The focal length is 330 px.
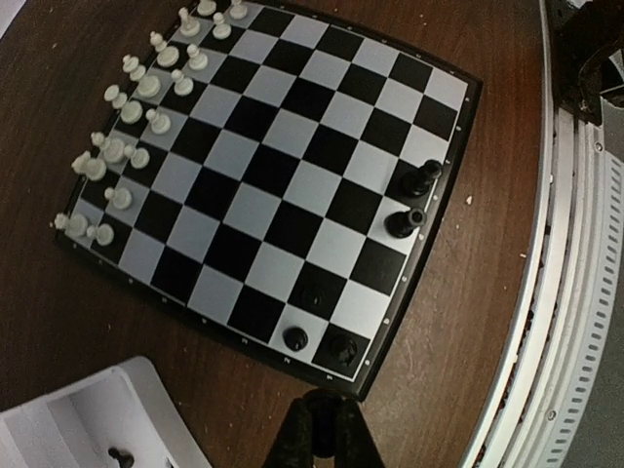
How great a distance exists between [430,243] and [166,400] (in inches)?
8.98

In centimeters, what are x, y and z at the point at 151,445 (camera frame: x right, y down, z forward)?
(-14.0, 16.8, 21.3)

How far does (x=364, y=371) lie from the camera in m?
0.214

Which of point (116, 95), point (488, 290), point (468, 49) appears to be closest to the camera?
point (116, 95)

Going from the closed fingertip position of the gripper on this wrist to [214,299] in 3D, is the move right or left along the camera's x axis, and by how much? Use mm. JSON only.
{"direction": "left", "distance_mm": 73}

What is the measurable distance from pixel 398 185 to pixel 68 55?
373 mm

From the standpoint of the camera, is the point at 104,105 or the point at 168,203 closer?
the point at 168,203

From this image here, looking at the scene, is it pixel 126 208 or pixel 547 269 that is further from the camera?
pixel 547 269

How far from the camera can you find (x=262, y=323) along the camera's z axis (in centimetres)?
21.5

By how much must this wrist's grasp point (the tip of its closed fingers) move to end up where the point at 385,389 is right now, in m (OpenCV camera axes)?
(0.048, 0.058, 0.136)

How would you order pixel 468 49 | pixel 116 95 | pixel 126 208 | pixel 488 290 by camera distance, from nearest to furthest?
pixel 116 95, pixel 126 208, pixel 488 290, pixel 468 49

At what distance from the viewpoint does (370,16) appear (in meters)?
0.260

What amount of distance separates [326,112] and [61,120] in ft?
0.858

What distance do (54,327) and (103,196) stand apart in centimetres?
13.2

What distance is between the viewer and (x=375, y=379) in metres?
0.229

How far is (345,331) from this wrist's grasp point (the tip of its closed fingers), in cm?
12.4

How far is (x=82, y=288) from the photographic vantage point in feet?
0.744

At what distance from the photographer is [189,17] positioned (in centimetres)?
21.9

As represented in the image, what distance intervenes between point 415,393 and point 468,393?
0.047m

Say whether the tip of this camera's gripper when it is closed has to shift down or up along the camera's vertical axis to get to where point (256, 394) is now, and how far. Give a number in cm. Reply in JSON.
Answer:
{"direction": "down", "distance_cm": 6.0}

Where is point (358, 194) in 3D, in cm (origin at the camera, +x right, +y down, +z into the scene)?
(2.6, -3.4, 22.4)

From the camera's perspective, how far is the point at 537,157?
0.828 ft

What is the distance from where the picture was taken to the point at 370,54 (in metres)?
0.237

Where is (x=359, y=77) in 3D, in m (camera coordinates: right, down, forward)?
(0.030, -0.130, 0.234)

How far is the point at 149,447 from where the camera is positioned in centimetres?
21.2

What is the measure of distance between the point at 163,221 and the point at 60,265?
121 millimetres

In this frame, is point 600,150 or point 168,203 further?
point 600,150
